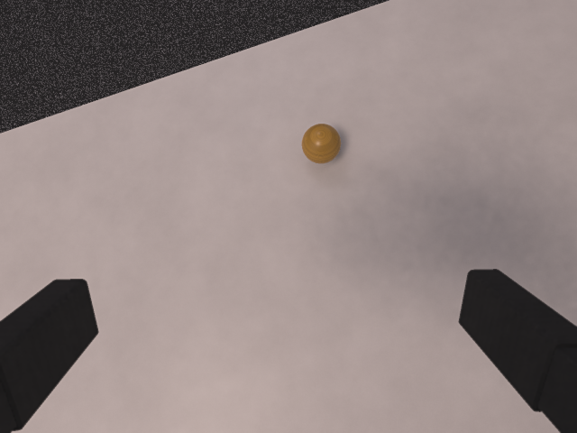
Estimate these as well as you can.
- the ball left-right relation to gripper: Right.
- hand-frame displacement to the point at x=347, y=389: 60 millimeters right; 186 millimeters down; 143 millimeters forward.
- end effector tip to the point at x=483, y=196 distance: 301 millimeters.
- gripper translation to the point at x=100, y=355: 178 millimeters left; 180 millimeters down; 186 millimeters forward.
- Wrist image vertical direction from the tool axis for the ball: Up.
